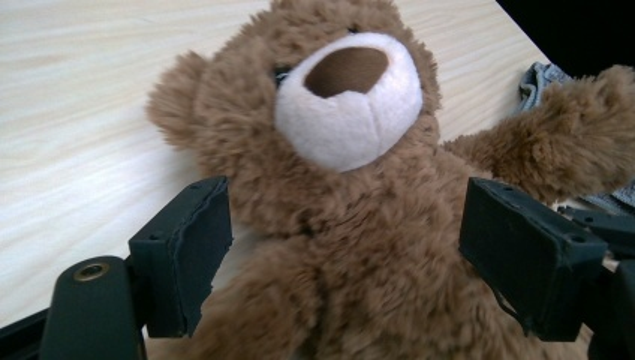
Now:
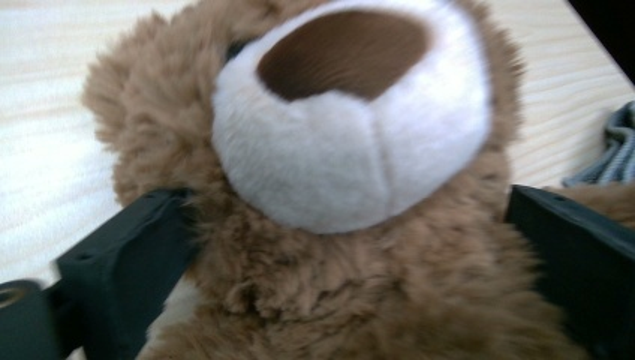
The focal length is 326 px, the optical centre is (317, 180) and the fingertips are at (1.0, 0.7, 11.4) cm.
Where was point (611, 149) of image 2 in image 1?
[523, 101]
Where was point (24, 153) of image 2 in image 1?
[98, 172]
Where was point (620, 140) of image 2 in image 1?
[528, 94]
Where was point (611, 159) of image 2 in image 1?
[522, 108]
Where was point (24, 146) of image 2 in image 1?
[95, 166]
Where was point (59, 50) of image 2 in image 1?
[97, 90]
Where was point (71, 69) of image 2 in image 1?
[112, 103]
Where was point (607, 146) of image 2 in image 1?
[521, 99]
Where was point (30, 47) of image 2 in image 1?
[72, 91]
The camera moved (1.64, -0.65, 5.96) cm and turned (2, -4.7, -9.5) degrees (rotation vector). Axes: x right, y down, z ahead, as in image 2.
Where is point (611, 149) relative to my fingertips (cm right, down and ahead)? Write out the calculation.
Match in image 1: (523, 101)
Lens distortion: small
With the camera's turn undone = (523, 101) rotated by (-2, 4.7, 9.5) degrees = (571, 148)
Parallax in x = 571 - 611 = -40 px
Pixels from centre = 571 - 317 = 254 px
Depth = (focal length * move right - pixels from centre * move ahead) / parallax = (326 * 1.64 - 254 * 5.96) / (-40) = (534.64 - 1513.84) / (-40) = -979.2 / (-40) = 24.5 cm
Right of the camera ~ 22.4 cm
Down from the camera ~ -2.3 cm
From the fingertips = (right, down, depth) - fingertips = (22.4, -2.3, 24.5) - (1.0, 0.7, 11.4) = (21.4, -3.0, 13.1) cm
Between the fingers? no
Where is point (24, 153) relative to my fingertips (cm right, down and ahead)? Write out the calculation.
Match in image 1: (98, 172)
Lens distortion: small
With the camera's turn undone = (98, 172) rotated by (-2, 4.7, 9.5) degrees = (138, 151)
Parallax in x = 138 - 24 = 114 px
Pixels from centre = 138 - 317 = -179 px
Depth = (focal length * move right - pixels from centre * move ahead) / parallax = (326 * 1.64 - (-179) * 5.96) / 114 = (534.64 - (-1066.84)) / 114 = 1601.48 / 114 = 14.0 cm
Right of the camera = (x - centre x) * depth / focal length = (24 - 317) * 14.0 / 326 = -12.6 cm
Down from the camera = (y - centre y) * depth / focal length = (153 - 180) * 14.0 / 326 = -1.2 cm
From the fingertips = (right, down, depth) - fingertips = (-12.6, -1.2, 14.0) - (1.0, 0.7, 11.4) = (-13.6, -1.9, 2.6) cm
Between the fingers? no
